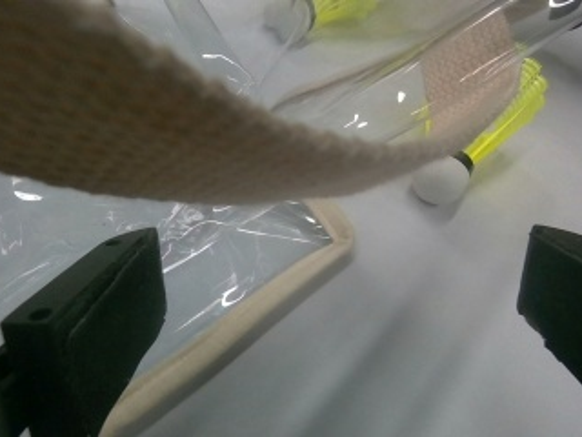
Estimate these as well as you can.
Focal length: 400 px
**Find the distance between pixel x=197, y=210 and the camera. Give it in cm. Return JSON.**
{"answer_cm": 17.2}

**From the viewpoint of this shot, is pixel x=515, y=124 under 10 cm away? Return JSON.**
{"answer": false}

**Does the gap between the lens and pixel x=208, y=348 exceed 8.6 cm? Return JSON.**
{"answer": true}

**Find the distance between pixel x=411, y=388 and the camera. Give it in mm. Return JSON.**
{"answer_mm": 142}

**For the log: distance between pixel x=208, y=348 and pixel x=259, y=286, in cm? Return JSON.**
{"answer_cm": 3.2}

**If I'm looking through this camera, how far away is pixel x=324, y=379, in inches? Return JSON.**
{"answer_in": 5.5}

